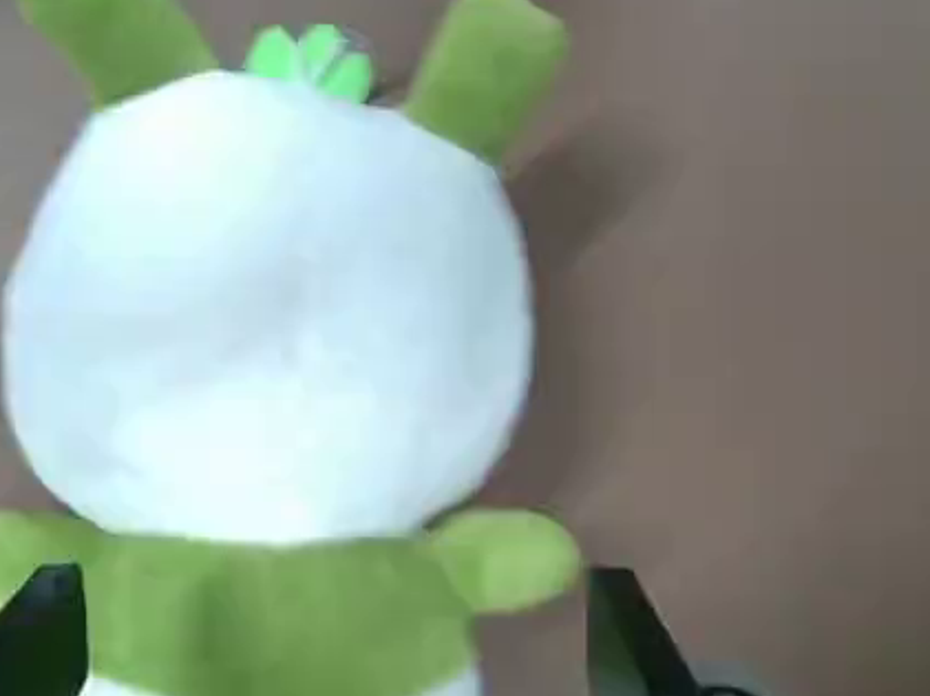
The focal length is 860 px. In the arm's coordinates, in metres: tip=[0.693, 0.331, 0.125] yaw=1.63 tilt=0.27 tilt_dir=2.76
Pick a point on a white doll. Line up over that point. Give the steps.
White doll: at (270, 328)
Where the gripper would land: (333, 540)
Error right in the image ≈ -0.013 m
Error up in the image ≈ 0.047 m
Image right, in the arm's axes = (cos(yaw), sin(yaw)) = (cos(1.63), sin(1.63)) = (-0.059, 0.998)
Image up, in the arm's axes = (-sin(yaw), cos(yaw)) = (-0.998, -0.059)
Move = error right × image right + error up × image up = -0.013 × (-0.059, 0.998) + 0.047 × (-0.998, -0.059) = (-0.046, -0.016) m
Goal = tip + move = (0.693, 0.331) + (-0.046, -0.016) = (0.647, 0.315) m
Distance to move = √((-0.046)² + (-0.016)²) = 0.049 m
Lined up to begin with (within 0.02 m)? 0.049 ≥ 0.02, so no
